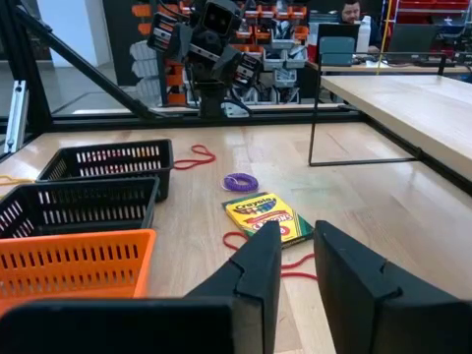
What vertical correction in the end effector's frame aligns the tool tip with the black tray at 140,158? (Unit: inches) down: 3
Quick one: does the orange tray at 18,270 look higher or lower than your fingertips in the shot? lower
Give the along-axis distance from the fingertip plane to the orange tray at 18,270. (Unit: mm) 128
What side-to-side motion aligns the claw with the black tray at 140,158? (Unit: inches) left: 8
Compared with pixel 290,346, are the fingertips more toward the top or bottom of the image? top
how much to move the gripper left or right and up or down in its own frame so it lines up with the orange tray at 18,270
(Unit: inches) left: 9 and down: 4
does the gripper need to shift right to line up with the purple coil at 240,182 no
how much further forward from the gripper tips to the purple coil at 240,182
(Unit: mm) 353
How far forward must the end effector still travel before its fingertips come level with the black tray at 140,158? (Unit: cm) 37
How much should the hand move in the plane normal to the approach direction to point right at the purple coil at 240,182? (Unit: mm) left: 48 and down: 119
